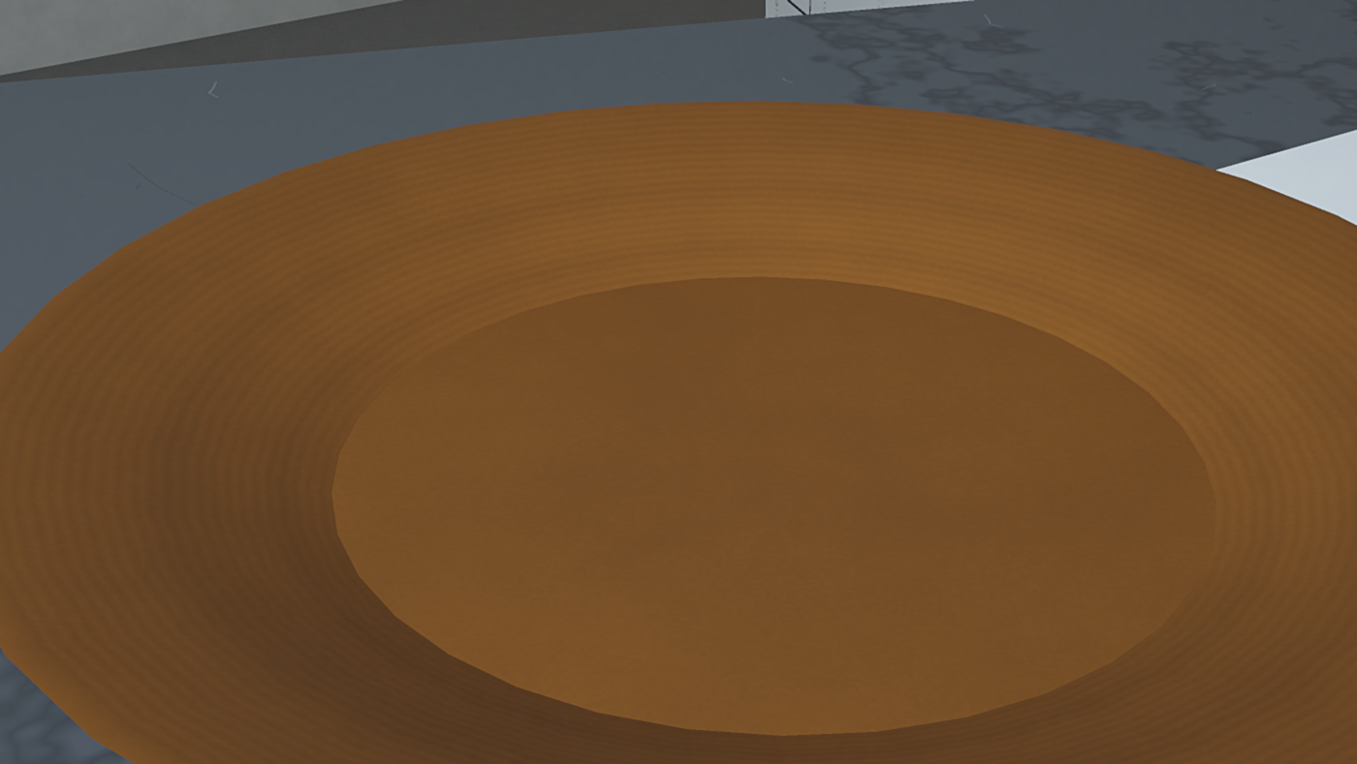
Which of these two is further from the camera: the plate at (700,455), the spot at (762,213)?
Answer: The spot at (762,213).
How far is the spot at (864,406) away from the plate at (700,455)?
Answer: 2.7 centimeters.
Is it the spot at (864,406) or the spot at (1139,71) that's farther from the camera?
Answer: The spot at (1139,71).
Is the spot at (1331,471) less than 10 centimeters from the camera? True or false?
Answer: False.
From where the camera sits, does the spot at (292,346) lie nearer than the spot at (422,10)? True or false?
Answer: True.
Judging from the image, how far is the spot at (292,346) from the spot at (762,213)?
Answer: 8.6 centimeters.
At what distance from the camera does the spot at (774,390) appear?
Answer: 26.5 centimeters.
